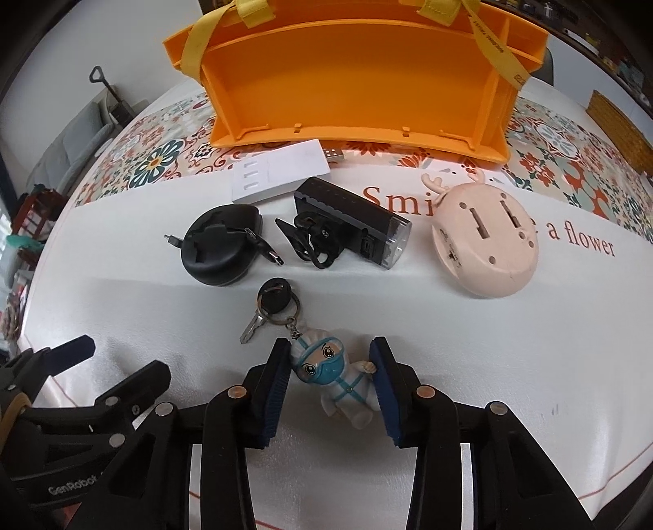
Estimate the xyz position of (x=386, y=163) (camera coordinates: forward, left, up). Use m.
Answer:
(0.189, -0.046, 0.098)

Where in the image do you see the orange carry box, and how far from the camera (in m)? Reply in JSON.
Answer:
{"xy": [359, 82], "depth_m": 0.147}

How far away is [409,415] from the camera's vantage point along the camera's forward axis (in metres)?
0.07

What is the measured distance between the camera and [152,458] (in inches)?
1.64

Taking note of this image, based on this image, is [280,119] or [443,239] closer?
[443,239]

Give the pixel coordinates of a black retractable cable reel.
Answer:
(223, 249)

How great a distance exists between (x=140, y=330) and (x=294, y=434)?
139mm

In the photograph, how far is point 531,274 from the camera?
0.11 metres

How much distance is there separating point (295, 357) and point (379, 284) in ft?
0.22

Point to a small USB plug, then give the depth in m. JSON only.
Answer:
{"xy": [335, 154], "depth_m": 0.176}

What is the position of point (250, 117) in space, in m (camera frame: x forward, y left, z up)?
(0.191, 0.075, 0.154)

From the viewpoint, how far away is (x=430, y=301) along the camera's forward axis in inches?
5.41

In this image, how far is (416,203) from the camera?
0.551ft

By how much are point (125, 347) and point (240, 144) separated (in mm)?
206

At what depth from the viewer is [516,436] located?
0.05 meters

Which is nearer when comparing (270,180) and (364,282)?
(364,282)

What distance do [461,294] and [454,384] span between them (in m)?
0.05

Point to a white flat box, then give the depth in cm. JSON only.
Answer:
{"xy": [282, 171], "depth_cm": 17.3}

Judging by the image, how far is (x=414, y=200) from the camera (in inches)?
6.66

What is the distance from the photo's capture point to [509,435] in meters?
0.05

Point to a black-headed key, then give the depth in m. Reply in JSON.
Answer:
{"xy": [255, 326], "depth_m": 0.141}
